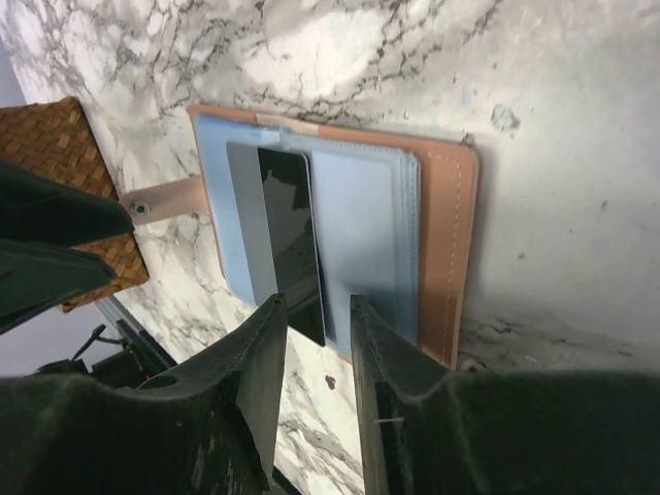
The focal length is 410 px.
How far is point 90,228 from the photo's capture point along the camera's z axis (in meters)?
0.208

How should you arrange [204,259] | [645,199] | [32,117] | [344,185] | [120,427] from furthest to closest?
1. [32,117]
2. [204,259]
3. [344,185]
4. [645,199]
5. [120,427]

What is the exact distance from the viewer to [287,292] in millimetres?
184

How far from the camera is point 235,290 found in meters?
0.229

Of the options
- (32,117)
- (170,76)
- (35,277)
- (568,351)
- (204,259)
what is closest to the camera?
(568,351)

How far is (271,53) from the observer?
0.153 meters

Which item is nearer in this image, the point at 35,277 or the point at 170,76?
the point at 35,277

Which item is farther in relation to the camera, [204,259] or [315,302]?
[204,259]

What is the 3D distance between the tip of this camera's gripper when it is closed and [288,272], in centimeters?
3.3

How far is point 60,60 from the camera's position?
14.89 inches

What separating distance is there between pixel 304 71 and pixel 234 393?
4.54 inches

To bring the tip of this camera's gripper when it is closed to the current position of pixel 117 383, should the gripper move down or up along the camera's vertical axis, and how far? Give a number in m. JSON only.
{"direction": "down", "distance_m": 0.158}

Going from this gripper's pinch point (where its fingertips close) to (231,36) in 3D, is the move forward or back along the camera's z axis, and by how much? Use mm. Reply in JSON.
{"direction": "forward", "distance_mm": 19}

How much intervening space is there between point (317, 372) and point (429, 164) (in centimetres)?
14.1

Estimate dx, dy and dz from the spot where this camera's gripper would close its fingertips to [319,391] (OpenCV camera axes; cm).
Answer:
(-0.2, 5.8, 7.2)

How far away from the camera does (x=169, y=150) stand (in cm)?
25.8

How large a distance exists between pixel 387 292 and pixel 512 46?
8.0cm

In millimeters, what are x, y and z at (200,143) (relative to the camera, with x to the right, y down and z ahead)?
(-65, -52, 198)

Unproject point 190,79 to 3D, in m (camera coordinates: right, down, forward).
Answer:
(-0.074, -0.088, 0.207)

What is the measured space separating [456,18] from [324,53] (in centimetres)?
4.9

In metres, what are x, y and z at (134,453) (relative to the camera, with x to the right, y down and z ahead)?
(-0.021, 0.022, 0.043)

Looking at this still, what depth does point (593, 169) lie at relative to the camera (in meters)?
0.088

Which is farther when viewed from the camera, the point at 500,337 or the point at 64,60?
the point at 64,60

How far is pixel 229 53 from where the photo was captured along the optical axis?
17.3 cm

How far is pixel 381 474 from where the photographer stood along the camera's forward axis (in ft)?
0.211

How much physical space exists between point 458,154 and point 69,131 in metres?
0.390

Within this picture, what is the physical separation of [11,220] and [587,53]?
24.1cm
